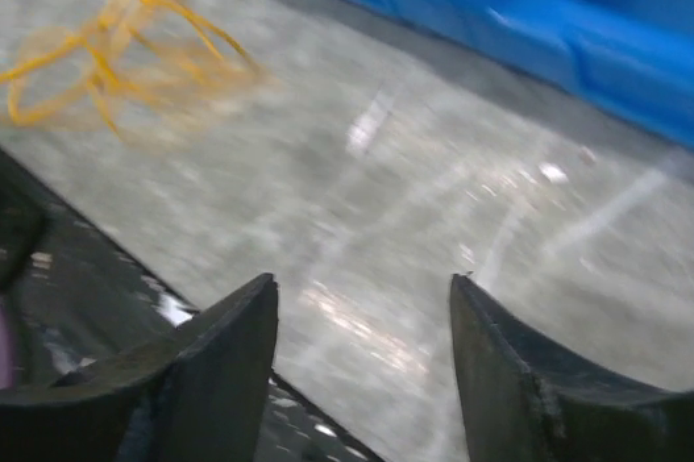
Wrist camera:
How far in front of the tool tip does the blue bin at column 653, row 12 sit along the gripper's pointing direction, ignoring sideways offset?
4.4 inches
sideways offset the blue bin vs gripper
4.4 inches right
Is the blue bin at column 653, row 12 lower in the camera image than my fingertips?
no
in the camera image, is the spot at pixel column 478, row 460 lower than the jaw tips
yes
